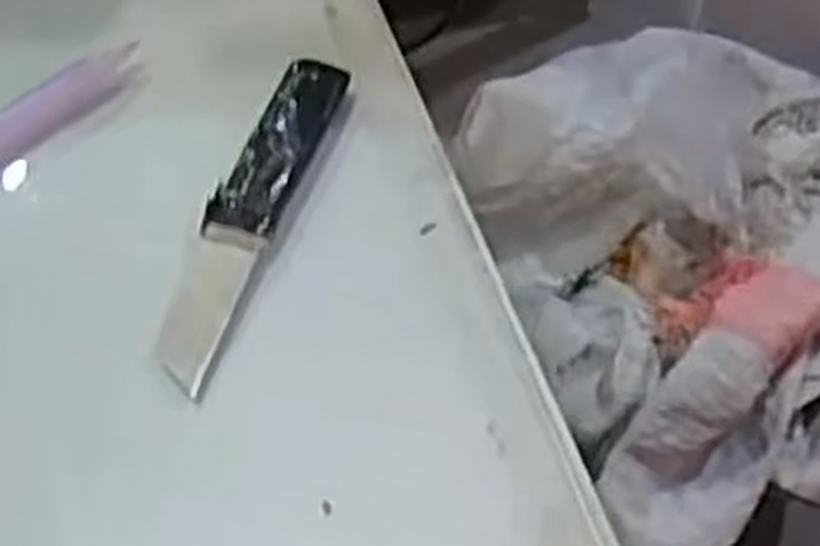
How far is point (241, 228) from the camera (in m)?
0.382
